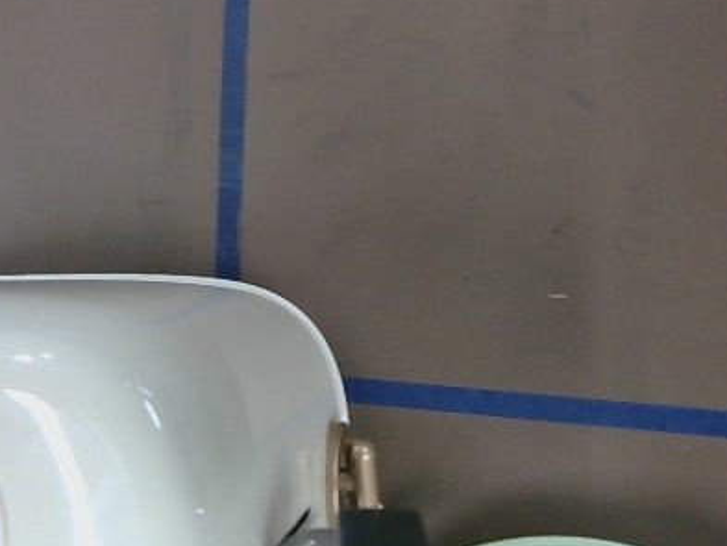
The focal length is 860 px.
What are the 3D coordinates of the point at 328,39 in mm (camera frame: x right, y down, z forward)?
(-14, -89, 325)

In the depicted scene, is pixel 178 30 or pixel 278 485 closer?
pixel 278 485

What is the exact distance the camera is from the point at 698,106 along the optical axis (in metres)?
0.310

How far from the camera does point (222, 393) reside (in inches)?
7.96

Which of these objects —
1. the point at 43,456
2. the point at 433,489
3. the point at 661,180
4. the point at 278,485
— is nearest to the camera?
the point at 43,456

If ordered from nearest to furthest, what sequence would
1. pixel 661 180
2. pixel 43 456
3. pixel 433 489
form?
pixel 43 456 < pixel 661 180 < pixel 433 489

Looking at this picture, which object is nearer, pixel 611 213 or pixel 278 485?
pixel 278 485

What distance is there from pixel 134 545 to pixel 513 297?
18.8cm

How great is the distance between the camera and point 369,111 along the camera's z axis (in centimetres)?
32.6

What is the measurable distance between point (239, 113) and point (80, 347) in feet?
0.559

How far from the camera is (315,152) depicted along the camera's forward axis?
0.330m

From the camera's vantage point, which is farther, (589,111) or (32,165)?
(32,165)

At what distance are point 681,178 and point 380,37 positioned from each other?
12.2cm

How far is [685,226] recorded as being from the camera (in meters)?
0.314

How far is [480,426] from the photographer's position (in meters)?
0.330

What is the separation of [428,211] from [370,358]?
0.199 ft

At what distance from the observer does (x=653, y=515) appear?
32.4cm

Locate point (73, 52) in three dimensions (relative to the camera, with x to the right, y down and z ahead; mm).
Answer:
(-118, -89, 339)

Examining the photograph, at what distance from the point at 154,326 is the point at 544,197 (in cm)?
17.1

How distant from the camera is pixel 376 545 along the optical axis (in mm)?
143

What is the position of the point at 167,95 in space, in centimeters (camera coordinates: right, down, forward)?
(-7.8, -7.1, 33.5)

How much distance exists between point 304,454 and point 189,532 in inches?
2.93

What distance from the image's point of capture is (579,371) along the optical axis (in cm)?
32.4
